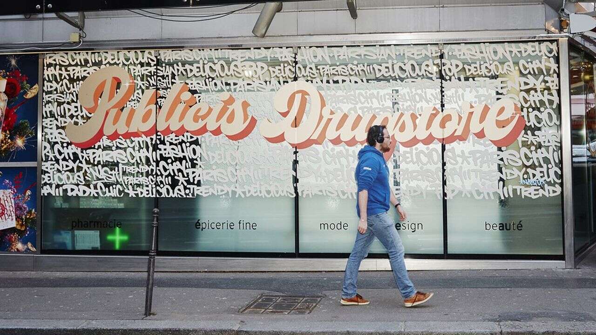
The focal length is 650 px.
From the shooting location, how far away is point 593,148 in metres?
12.0

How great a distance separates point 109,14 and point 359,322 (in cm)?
657

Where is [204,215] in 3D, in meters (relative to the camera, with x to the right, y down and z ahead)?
(-1.49, 0.77, 10.29)

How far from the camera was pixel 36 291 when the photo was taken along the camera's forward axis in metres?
8.64

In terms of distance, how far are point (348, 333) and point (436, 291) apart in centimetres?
222

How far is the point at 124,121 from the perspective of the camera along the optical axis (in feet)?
34.1

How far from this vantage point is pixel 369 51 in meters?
9.95

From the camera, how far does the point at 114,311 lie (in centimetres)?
739

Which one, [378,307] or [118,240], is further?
[118,240]

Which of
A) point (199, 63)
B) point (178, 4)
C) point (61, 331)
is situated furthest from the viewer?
point (199, 63)

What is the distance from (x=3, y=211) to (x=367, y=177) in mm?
6673

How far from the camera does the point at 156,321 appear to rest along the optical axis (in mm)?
6902

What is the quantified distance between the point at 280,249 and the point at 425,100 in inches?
127

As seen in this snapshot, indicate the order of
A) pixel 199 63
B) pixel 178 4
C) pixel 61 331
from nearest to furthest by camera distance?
pixel 61 331 → pixel 178 4 → pixel 199 63

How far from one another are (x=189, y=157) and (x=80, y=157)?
1821 millimetres

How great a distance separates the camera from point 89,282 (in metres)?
9.44

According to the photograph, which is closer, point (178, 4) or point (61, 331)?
point (61, 331)

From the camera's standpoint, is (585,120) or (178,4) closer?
(178,4)

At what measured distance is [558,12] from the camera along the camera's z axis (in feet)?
31.2

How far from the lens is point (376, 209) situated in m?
7.38

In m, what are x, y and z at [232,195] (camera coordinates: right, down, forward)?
(-1.04, 0.44, 10.24)

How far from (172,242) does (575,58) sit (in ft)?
23.3

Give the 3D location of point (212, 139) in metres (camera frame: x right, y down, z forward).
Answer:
(-1.36, -0.45, 10.24)
